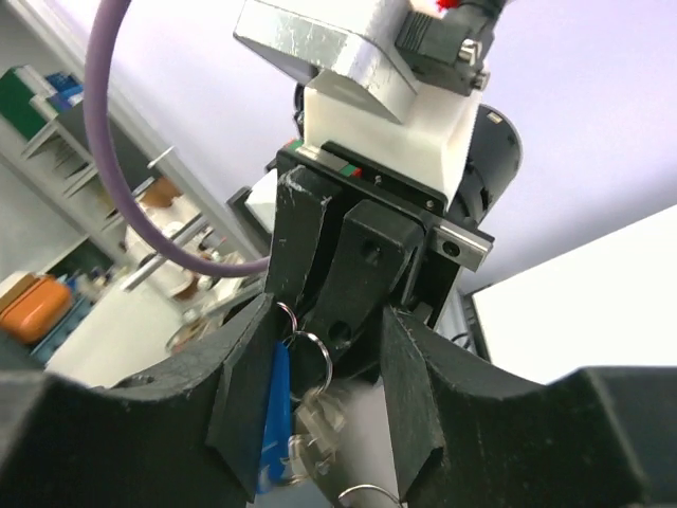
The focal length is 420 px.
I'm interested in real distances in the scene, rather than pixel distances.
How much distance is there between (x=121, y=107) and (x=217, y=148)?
162mm

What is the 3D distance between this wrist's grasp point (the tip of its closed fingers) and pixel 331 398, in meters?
0.05

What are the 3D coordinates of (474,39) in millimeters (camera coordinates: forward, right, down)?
(92, 31, -47)

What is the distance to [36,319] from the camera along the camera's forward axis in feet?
6.96

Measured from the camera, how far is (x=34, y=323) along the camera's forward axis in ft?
6.91

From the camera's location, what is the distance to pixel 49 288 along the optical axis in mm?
2234

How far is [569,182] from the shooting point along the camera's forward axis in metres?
0.71

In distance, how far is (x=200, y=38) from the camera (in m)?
0.62

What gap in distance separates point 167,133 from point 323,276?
668 mm

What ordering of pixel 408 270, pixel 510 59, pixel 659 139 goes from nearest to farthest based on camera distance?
pixel 408 270
pixel 510 59
pixel 659 139

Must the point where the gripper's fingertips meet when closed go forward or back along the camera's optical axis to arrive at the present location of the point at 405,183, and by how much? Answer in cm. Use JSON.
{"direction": "back", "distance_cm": 1.9}

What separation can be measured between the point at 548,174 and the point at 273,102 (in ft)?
1.56

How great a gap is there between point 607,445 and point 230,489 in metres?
0.07

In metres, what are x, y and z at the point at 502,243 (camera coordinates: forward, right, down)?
(0.782, 0.313, -0.016)

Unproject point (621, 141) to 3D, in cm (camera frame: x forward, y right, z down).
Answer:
(66.3, 45.8, -17.9)

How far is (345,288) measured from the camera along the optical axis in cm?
13.1

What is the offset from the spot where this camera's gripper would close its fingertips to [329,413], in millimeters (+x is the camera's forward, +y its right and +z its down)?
(30, 0, 50)

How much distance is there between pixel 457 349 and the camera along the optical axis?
9.3 centimetres

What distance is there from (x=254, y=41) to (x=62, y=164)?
3038mm

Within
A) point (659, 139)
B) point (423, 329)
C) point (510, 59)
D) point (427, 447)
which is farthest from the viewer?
point (659, 139)

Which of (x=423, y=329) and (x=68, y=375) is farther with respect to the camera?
(x=68, y=375)

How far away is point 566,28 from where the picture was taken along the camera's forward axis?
58.5cm

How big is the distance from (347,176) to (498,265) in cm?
74.6

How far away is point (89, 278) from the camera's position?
269.0cm

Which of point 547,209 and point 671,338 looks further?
point 547,209

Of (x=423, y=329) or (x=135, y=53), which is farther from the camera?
(x=135, y=53)

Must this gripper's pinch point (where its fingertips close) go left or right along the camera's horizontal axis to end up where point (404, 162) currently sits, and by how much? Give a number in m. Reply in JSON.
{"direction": "right", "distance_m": 0.024}
